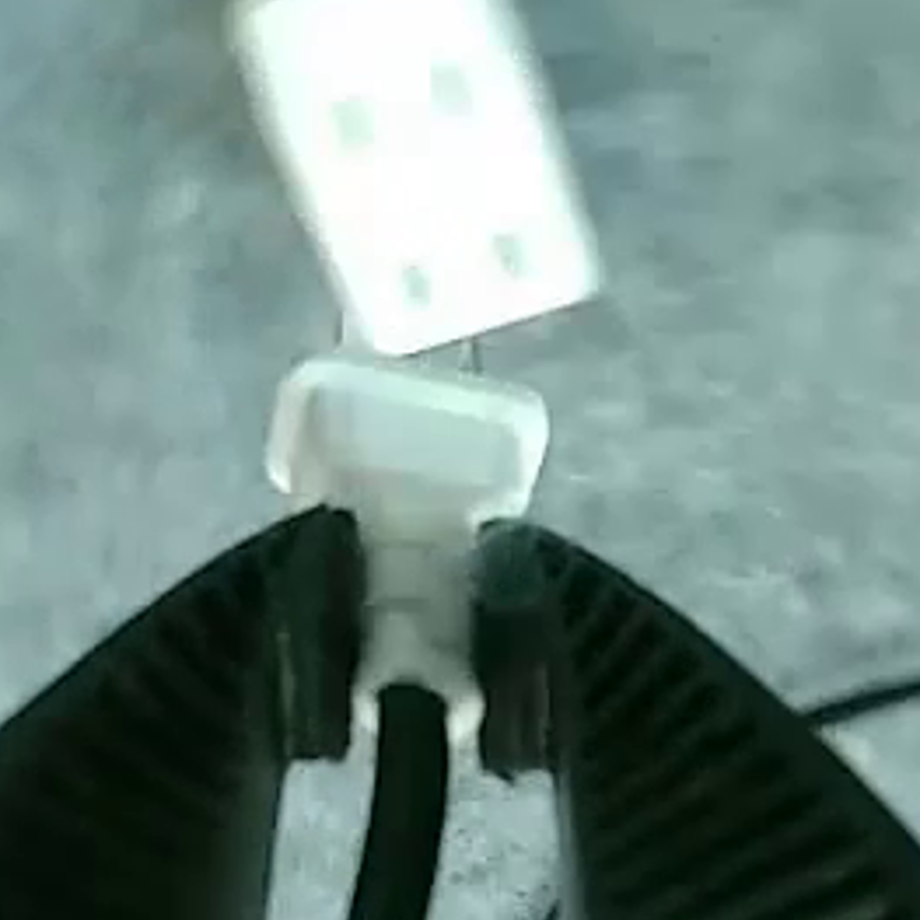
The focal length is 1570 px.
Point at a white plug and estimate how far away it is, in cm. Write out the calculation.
Pixel: (404, 113)
Edges: (277, 157), (532, 59)
Apparent span = √((532 - 277)² + (157 - 59)²) = 273 px
Real span ≈ 3.1 cm
Depth = focal length · real span / apparent span = 1570 · 3.1 / 273 = 17.8 cm
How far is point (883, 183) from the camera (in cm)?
20.6
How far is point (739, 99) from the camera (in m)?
0.201
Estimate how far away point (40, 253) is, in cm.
20.4
